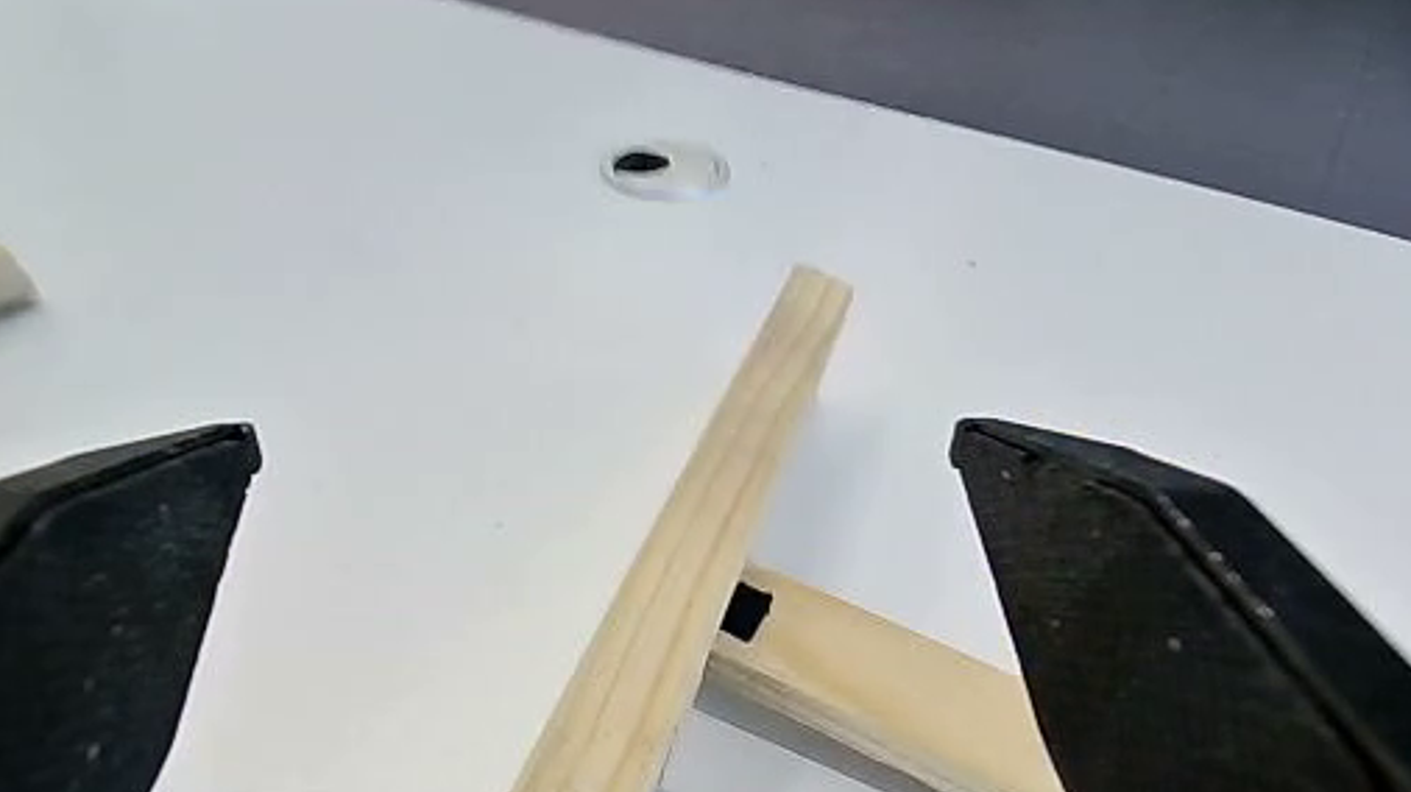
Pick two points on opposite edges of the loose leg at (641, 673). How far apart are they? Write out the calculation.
Real size ≈ 2.0 cm
Edge pixels: (588, 644), (694, 702)
Size in pixels = sqrt((694 - 588)^2 + (702 - 644)^2) = 121 px
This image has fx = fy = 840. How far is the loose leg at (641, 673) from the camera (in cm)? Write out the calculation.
Distance from the camera = focal length * real size / size in pixels = 840 * 2.0 / 121 = 13.9 cm
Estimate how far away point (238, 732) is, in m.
0.182
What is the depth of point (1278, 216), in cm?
35.1
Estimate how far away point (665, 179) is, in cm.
38.0
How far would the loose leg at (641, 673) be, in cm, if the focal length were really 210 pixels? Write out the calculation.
Distance from the camera = focal length * real size / size in pixels = 210 * 2.0 / 121 = 3.5 cm
